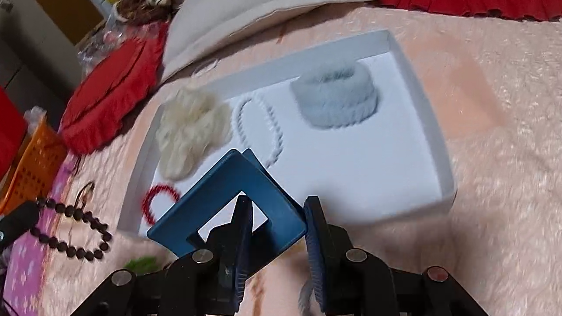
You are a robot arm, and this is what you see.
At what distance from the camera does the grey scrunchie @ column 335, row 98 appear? Its depth is about 0.235m.
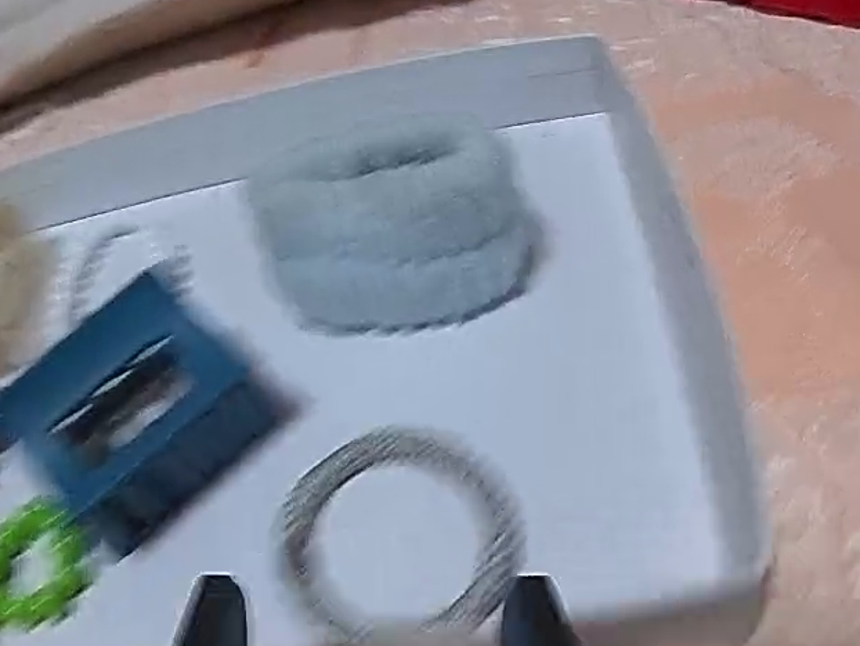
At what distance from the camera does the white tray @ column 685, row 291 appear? Its depth is about 0.209m.
